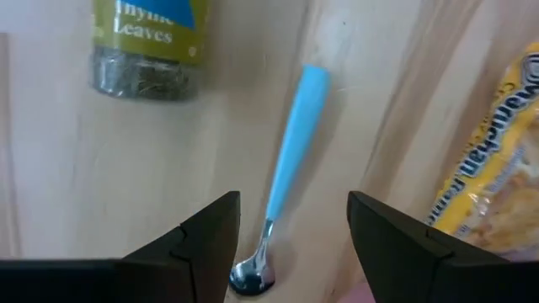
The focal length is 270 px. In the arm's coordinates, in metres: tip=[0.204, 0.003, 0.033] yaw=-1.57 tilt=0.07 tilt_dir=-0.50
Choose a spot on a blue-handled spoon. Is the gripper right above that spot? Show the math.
Blue-handled spoon: at (286, 182)
Where the gripper would land: (288, 167)
Error right in the image ≈ -0.001 m
Error up in the image ≈ -0.009 m
Image right, in the arm's axes = (cos(yaw), sin(yaw)) = (cos(-1.57), sin(-1.57)) = (0.001, -1.000)
Image up, in the arm's axes = (-sin(yaw), cos(yaw)) = (1.000, 0.001)
Move = error right × image right + error up × image up = -0.001 × (0.001, -1.000) + (-0.009) × (1.000, 0.001) = (-0.009, 0.001) m
Goal = tip + move = (0.204, 0.003) + (-0.009, 0.001) = (0.195, 0.004) m
Length of the move = √((-0.009)² + 0.001²) = 0.009 m
Lined up (within 0.02 m)? 0.009 < 0.02, so yes
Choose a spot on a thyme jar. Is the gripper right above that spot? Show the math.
Thyme jar: at (148, 46)
Where the gripper would land: (288, 167)
Error right in the image ≈ -0.053 m
Error up in the image ≈ 0.059 m
Image right, in the arm's axes = (cos(yaw), sin(yaw)) = (cos(-1.57), sin(-1.57)) = (0.001, -1.000)
Image up, in the arm's axes = (-sin(yaw), cos(yaw)) = (1.000, 0.001)
Move = error right × image right + error up × image up = -0.053 × (0.001, -1.000) + 0.059 × (1.000, 0.001) = (0.059, 0.053) m
Goal = tip + move = (0.204, 0.003) + (0.059, 0.053) = (0.263, 0.056) m
Length of the move = √(0.059² + 0.053²) = 0.079 m
Lined up (within 0.02 m)? 0.079 ≥ 0.02, so no
